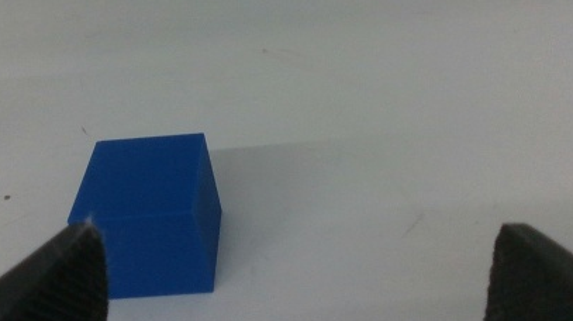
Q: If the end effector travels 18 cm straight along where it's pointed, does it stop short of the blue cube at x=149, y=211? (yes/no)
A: no
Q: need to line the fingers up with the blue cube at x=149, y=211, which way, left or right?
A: Looks like left.
